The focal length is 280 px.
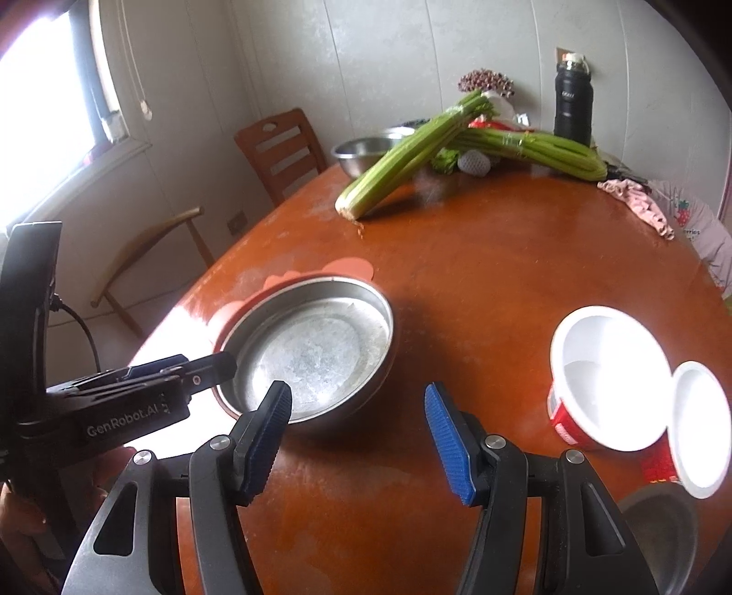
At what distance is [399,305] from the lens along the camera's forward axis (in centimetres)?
26.4

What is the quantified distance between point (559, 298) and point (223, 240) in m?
1.233

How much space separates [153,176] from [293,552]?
1.116 meters

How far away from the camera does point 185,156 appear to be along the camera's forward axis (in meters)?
0.816

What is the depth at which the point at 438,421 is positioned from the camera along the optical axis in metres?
0.098

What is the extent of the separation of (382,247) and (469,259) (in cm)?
10.4

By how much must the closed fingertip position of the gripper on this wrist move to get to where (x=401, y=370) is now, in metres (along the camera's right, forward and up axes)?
(0.031, 0.087, -0.008)

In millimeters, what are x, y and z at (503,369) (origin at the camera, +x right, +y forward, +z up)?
(111, 198, -44)

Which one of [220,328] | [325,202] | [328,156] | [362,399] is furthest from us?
[328,156]

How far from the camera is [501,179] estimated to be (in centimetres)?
43.2

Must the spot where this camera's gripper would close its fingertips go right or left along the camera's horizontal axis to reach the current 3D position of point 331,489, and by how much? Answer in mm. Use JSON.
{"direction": "left", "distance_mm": 20}

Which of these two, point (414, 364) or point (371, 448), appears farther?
point (414, 364)

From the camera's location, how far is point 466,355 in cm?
21.3

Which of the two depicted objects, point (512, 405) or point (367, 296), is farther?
point (367, 296)

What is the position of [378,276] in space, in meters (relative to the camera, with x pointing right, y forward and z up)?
(0.019, 0.298, 0.039)

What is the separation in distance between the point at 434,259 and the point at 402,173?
164 millimetres

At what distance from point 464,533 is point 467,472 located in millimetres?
110

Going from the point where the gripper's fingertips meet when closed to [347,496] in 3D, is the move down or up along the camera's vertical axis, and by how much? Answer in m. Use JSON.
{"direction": "down", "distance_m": 0.083}

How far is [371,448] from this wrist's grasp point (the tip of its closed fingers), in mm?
74

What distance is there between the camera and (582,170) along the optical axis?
1.281 feet

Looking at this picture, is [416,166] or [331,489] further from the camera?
[416,166]

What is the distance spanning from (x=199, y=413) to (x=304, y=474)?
0.391 ft

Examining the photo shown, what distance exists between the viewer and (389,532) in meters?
0.135

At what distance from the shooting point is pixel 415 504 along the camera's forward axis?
145mm

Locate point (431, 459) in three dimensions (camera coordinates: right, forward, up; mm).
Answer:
(47, 164, -96)

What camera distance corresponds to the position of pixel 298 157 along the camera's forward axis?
1127mm

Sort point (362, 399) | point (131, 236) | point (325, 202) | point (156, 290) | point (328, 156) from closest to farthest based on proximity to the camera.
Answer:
point (362, 399), point (325, 202), point (131, 236), point (156, 290), point (328, 156)
